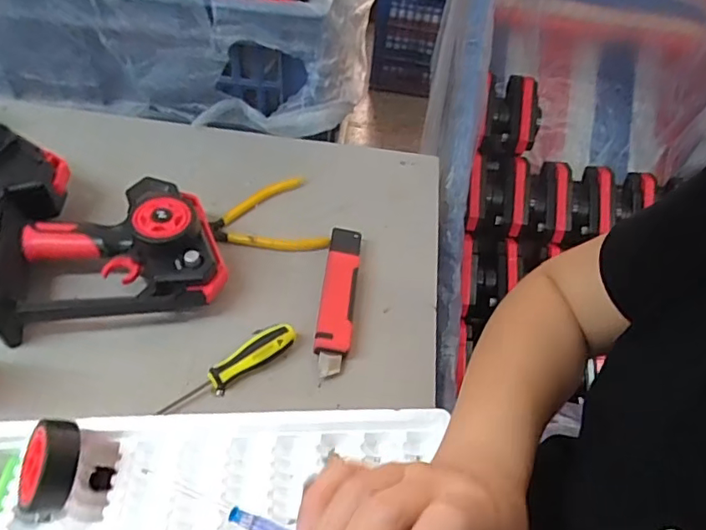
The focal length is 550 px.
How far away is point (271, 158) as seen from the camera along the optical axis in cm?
70.0

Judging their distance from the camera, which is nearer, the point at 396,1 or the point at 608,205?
the point at 608,205

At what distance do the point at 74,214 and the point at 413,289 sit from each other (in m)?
0.394

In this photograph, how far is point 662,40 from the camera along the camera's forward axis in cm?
104.3

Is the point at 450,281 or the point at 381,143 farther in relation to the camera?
the point at 381,143

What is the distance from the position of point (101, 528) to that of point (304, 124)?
50.5cm

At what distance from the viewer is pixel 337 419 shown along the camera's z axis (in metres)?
0.421

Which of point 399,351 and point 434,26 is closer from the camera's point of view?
point 399,351

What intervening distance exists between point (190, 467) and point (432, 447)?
182mm

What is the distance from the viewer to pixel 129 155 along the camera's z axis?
673 millimetres

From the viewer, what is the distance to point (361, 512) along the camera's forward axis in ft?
0.666

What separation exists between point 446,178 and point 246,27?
29.7 cm

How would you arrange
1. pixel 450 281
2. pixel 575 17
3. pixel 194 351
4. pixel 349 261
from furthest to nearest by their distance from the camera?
pixel 575 17
pixel 450 281
pixel 349 261
pixel 194 351

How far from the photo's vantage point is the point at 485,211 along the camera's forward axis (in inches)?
38.45

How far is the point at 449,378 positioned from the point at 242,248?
29.3 centimetres

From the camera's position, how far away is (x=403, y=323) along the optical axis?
54.7cm

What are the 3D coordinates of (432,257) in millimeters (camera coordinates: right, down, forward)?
(93, -8, 641)

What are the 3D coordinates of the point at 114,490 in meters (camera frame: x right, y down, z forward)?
(-0.165, 0.157, 0.396)

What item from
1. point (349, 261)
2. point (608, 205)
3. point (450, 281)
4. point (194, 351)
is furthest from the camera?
point (608, 205)

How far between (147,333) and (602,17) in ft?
3.556

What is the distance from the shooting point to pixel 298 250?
591 mm

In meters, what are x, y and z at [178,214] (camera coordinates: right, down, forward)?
(-0.155, -0.045, 0.504)

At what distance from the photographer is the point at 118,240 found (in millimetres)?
530
